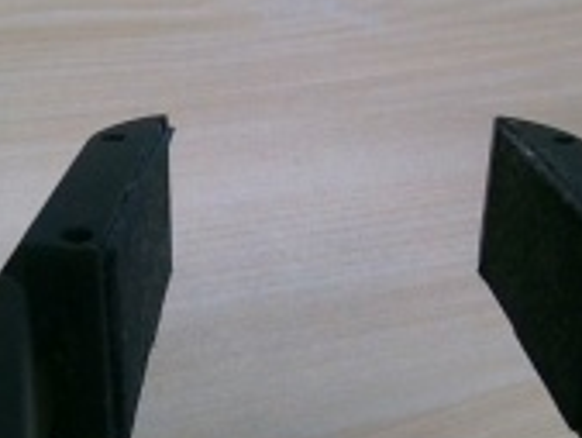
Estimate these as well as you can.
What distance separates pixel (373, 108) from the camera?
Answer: Maybe 212 mm.
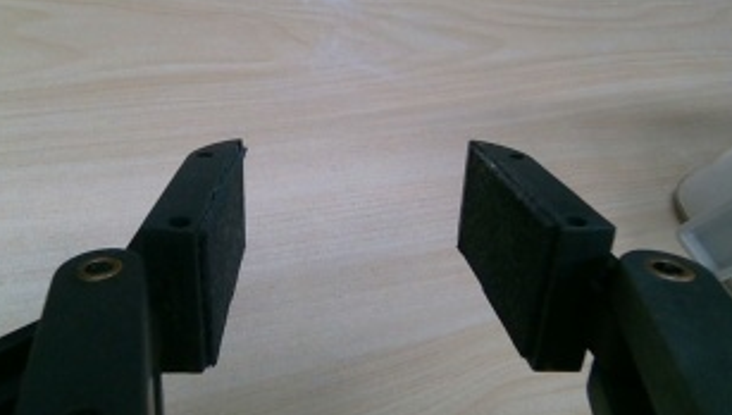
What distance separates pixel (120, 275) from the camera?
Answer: Maybe 70 mm.
